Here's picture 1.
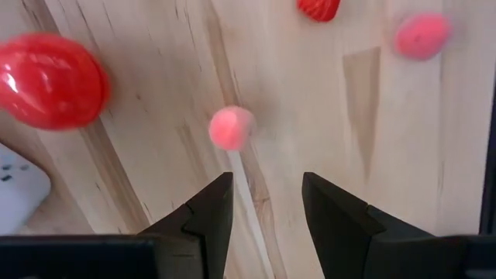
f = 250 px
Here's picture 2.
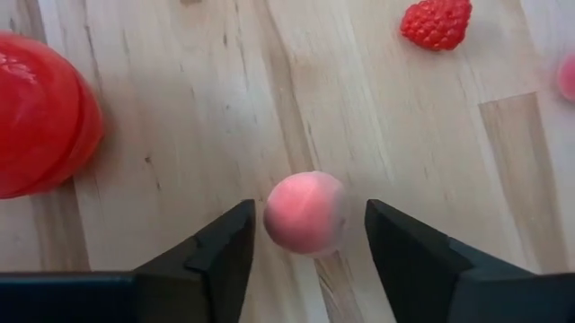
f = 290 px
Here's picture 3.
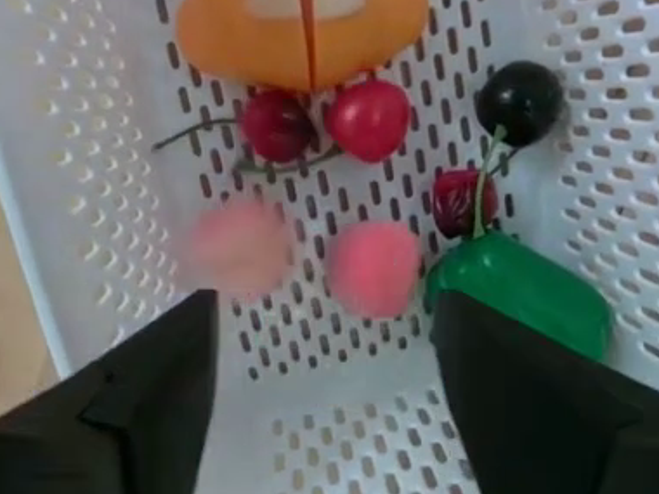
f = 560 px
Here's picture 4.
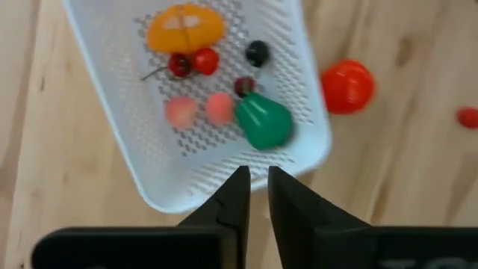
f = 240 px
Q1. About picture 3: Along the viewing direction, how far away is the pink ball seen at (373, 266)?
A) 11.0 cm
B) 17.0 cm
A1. B

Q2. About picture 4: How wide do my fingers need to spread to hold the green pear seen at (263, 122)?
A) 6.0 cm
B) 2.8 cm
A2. A

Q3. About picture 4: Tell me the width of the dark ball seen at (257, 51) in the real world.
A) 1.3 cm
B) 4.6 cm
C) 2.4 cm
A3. C

